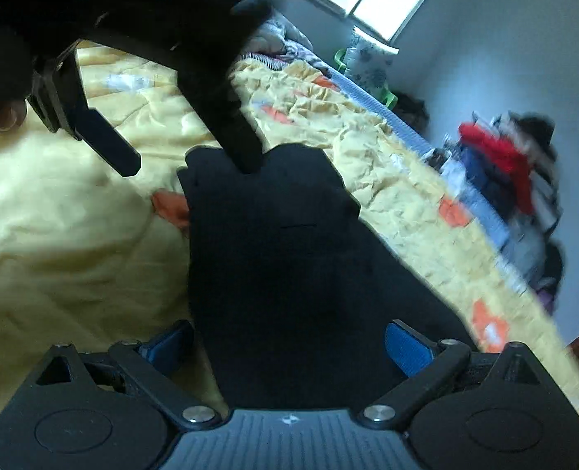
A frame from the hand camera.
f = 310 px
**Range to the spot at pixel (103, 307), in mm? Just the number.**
128

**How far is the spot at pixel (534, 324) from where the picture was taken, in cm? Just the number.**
40.9

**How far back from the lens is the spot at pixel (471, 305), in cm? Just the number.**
32.0

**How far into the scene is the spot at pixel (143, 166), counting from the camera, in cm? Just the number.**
21.7

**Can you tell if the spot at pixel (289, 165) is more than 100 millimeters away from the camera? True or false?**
true

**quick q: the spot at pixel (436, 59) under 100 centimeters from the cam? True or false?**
false

